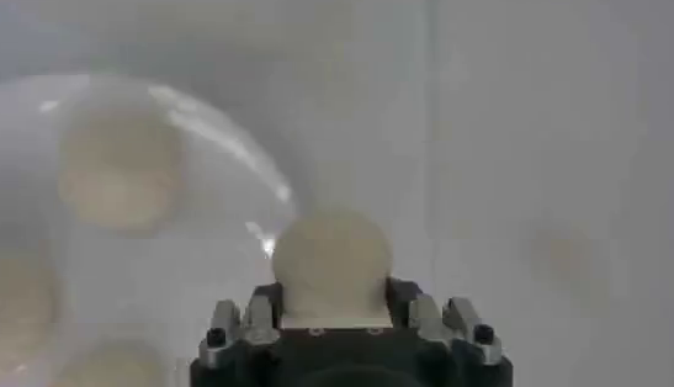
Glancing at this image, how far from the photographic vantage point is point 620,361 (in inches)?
19.51

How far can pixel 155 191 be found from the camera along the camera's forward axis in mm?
307

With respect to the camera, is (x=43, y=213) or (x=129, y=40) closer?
(x=43, y=213)

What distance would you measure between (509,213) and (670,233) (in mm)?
318

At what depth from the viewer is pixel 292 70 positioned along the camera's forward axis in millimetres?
370

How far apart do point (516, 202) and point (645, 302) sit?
26.1cm

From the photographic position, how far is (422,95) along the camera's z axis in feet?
1.44

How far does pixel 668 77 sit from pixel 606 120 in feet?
0.54

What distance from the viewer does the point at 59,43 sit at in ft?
0.92

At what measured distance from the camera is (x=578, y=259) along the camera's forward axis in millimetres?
360

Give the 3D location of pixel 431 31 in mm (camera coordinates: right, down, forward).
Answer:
(103, -178, 446)

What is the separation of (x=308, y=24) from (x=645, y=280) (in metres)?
0.53

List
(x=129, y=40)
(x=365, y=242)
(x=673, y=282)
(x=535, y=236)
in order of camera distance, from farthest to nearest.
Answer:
1. (x=673, y=282)
2. (x=535, y=236)
3. (x=129, y=40)
4. (x=365, y=242)

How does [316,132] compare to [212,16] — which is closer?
[212,16]

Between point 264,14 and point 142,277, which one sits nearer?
point 142,277

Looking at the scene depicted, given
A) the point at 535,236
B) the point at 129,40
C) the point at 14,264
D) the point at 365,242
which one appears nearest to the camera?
the point at 365,242

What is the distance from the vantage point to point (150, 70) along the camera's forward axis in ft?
1.02

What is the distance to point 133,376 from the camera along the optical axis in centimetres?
29.4

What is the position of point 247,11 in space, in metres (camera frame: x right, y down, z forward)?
(-0.080, -0.160, 0.350)

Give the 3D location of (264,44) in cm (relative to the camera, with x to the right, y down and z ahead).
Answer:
(-6.6, -13.3, 35.7)

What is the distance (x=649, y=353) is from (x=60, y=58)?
716mm

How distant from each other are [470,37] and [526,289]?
267 mm

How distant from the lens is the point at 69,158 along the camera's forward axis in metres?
0.28
